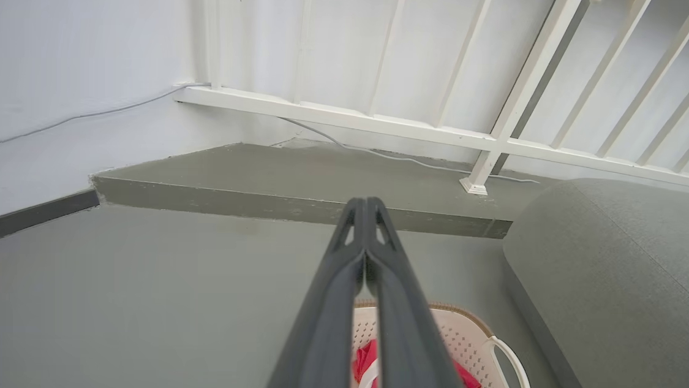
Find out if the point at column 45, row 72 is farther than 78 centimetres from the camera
no
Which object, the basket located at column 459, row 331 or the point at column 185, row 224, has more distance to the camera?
the point at column 185, row 224
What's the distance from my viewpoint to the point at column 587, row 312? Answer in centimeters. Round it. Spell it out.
forty-five centimetres
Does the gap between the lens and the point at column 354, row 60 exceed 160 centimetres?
no
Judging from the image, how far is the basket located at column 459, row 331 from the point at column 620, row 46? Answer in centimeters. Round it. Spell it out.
eighty-one centimetres
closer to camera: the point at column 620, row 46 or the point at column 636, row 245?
the point at column 636, row 245
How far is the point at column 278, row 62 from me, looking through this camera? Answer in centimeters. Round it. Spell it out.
eighty-four centimetres
